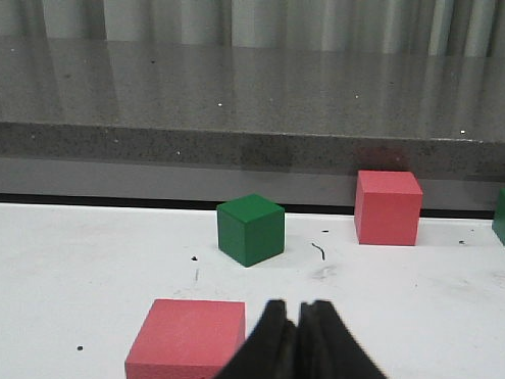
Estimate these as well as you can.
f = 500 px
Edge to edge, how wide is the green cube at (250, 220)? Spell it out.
Sixty-four millimetres.
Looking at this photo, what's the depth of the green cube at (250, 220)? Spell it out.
Four hundred sixty-five millimetres.
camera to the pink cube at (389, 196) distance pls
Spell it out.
Five hundred six millimetres.
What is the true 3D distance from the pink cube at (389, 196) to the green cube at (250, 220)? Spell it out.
One hundred forty-four millimetres.
